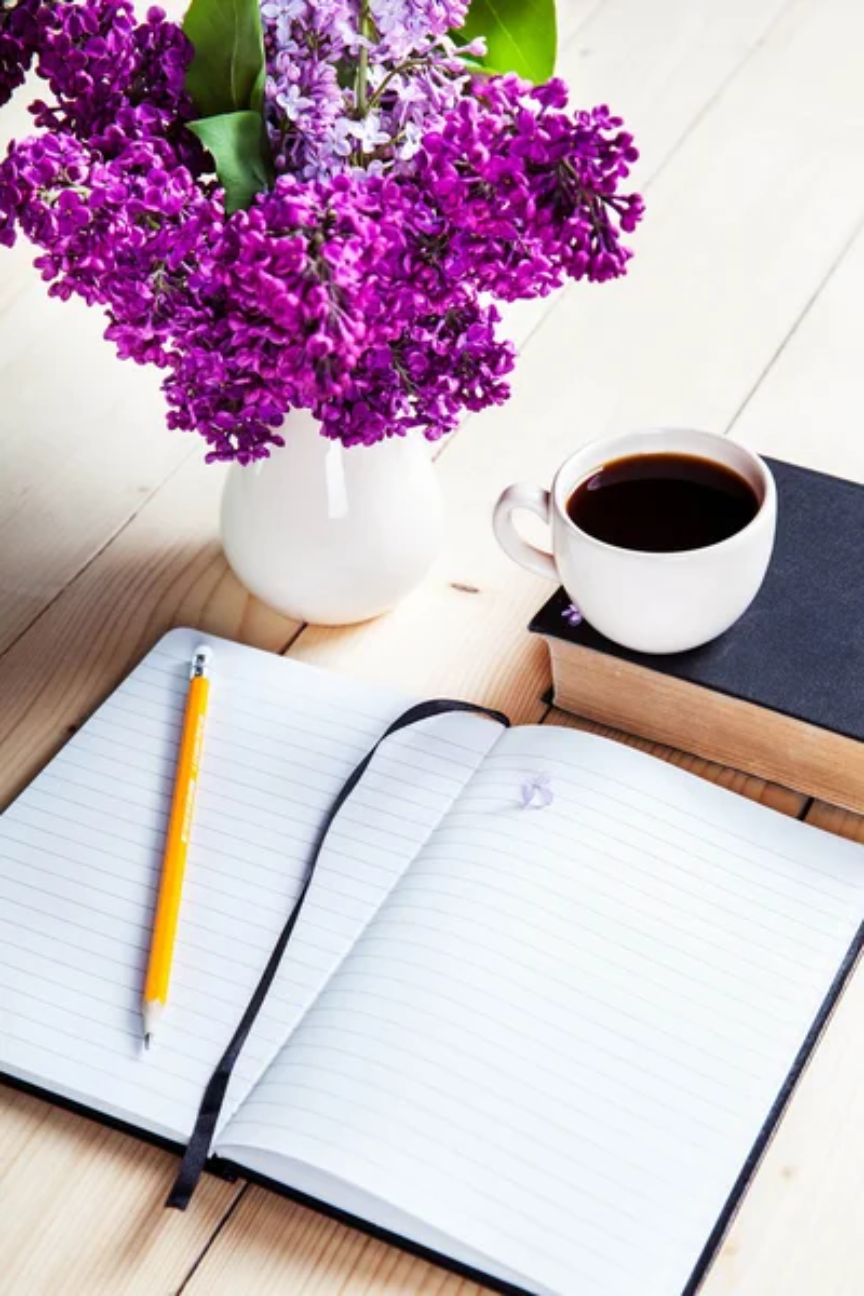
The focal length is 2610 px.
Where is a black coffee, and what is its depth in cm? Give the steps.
Position in the image: (664, 502)
Edge pixels: (569, 504), (757, 502)
Span in pixels = sqrt((757 - 569)^2 + (504 - 502)^2) = 188 px
Actual span: about 7.8 cm
Depth = focal length * actual span / span in pixels = 2610 * 7.8 / 188 = 108.3 cm
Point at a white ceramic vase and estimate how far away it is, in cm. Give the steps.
Position in the image: (333, 523)
Edge pixels: (223, 538), (441, 508)
Span in pixels = sqrt((441 - 223)^2 + (538 - 508)^2) = 220 px
Actual span: about 9.6 cm
Depth = focal length * actual span / span in pixels = 2610 * 9.6 / 220 = 113.9 cm
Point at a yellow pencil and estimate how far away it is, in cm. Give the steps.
Position in the image: (176, 843)
Edge pixels: (145, 1046), (201, 644)
Span in pixels = sqrt((201 - 145)^2 + (1046 - 644)^2) = 406 px
Actual span: about 16.3 cm
Depth = focal length * actual span / span in pixels = 2610 * 16.3 / 406 = 104.8 cm
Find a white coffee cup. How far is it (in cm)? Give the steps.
Position in the image: (642, 575)
Edge pixels: (495, 528), (765, 567)
Span in pixels = sqrt((765 - 495)^2 + (567 - 528)^2) = 273 px
Actual span: about 11.0 cm
Depth = focal length * actual span / span in pixels = 2610 * 11.0 / 273 = 105.2 cm
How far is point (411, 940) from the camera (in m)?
1.011
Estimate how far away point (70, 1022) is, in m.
1.006
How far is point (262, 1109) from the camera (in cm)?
96.8
